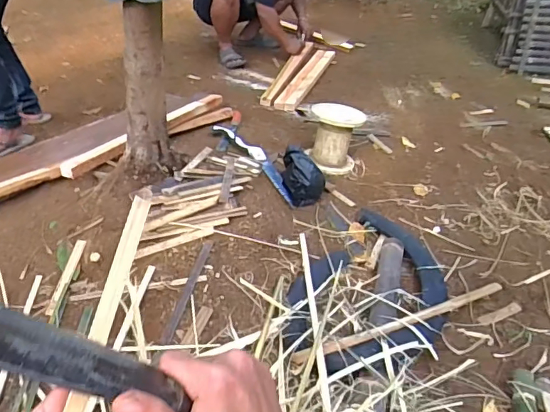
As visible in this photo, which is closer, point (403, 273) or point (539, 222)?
point (403, 273)

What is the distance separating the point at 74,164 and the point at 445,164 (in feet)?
4.571

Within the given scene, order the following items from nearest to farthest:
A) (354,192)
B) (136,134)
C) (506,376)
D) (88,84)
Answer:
(506,376) → (136,134) → (354,192) → (88,84)

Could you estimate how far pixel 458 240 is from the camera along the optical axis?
4.889ft

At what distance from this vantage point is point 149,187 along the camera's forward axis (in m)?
1.350

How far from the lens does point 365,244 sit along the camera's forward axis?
1.433 meters

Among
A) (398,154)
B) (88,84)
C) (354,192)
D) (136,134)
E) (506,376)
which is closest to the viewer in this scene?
(506,376)

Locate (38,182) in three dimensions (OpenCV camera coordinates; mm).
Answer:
(-748, -76, 1486)

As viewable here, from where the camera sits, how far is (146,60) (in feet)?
4.083

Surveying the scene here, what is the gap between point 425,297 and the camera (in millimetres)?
1229

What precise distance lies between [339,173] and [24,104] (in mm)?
1320

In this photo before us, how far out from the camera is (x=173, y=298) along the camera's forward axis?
3.743ft

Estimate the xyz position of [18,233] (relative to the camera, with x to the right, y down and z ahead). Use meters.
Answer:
(-0.734, 0.078, 1.338)

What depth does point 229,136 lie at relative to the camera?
1.845 meters

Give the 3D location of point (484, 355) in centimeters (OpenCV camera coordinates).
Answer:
(48.4, 34.7, 112.9)

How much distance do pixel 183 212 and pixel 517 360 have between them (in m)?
0.905

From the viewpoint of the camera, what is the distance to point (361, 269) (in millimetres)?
1334

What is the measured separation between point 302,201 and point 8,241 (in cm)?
87.7

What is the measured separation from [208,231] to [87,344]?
3.300 ft

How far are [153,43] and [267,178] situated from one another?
578mm

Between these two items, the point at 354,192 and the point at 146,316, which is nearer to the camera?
the point at 146,316

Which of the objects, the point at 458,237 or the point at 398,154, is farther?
the point at 398,154

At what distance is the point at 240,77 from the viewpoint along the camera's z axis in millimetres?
2752
